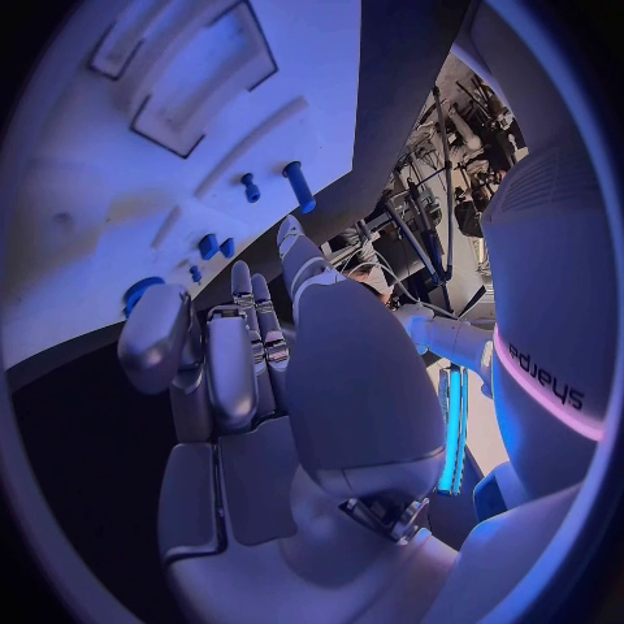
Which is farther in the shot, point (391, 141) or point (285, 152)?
point (391, 141)

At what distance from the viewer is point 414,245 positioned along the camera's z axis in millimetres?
583

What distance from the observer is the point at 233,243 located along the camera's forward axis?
0.752 feet

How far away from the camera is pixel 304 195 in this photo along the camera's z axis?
158mm

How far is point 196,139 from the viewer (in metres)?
0.071

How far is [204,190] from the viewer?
0.417 ft

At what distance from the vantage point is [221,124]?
0.084 m

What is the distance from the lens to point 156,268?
0.553ft

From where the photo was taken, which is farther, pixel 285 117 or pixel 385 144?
pixel 385 144

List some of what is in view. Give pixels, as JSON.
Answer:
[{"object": "board", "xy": [117, 157]}]

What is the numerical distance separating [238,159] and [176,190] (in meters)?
0.055

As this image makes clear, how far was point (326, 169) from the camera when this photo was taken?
21.0cm

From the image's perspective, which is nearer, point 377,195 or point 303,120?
point 303,120

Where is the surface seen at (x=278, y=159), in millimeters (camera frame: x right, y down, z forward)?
(-28, -116, 144)

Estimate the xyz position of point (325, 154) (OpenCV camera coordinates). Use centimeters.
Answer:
(2.1, -14.8, 17.7)

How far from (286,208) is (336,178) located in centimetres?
8.8

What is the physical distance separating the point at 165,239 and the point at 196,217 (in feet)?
0.129

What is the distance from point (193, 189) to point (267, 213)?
0.126m
